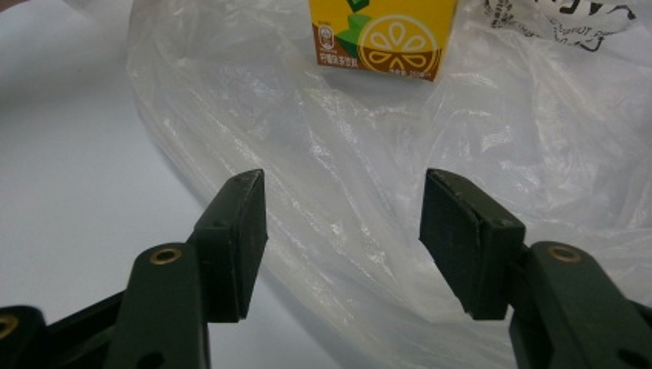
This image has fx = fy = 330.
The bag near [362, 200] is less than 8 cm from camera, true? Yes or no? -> no
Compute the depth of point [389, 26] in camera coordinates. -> It's roughly 15.9 cm from the lens.
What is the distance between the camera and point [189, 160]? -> Approximately 19.1 cm.
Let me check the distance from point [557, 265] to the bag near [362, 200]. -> Looks like 9.9 cm.
